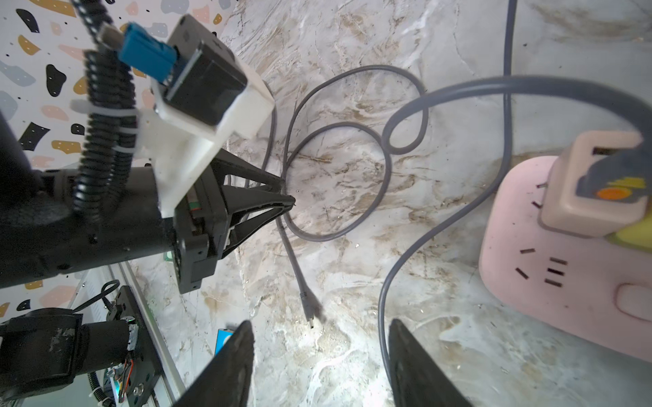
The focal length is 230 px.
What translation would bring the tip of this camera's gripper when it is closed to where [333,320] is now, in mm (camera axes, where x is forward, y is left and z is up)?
(127, -12, -57)

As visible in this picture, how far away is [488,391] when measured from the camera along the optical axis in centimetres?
15.7

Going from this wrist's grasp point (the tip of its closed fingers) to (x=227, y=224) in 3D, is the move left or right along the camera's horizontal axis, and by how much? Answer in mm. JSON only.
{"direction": "left", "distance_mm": 61}

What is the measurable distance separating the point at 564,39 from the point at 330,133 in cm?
21.7

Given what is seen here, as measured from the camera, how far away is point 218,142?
11.7 centimetres

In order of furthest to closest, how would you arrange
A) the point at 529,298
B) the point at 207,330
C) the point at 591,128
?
the point at 207,330 > the point at 591,128 > the point at 529,298

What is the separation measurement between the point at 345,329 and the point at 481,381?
0.344 ft

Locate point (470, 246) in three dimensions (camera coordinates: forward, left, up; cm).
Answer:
(18.3, -12.0, -3.3)

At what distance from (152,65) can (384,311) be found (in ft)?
0.716

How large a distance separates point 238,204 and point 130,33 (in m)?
0.098

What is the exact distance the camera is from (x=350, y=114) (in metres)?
0.278

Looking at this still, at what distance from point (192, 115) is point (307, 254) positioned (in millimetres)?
182

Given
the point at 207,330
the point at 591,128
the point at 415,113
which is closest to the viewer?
the point at 591,128

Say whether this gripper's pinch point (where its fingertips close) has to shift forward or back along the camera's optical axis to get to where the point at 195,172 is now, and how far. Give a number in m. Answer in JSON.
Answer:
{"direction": "forward", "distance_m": 0.031}

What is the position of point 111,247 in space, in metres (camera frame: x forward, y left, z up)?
(0.130, 0.119, -0.024)

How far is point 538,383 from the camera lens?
5.76 inches

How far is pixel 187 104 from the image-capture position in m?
0.101

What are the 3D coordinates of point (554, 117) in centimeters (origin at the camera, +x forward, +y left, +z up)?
(17.8, -18.2, 6.2)

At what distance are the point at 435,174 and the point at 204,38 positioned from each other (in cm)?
19.6

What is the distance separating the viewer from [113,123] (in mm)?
104

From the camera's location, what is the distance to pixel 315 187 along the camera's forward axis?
10.83 inches

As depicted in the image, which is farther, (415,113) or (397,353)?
(415,113)

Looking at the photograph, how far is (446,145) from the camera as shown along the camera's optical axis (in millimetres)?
212

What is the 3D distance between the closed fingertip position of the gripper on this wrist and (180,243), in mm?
97

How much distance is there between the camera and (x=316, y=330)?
0.228 metres

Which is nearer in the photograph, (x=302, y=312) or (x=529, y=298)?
(x=529, y=298)

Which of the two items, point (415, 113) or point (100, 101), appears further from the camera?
point (415, 113)
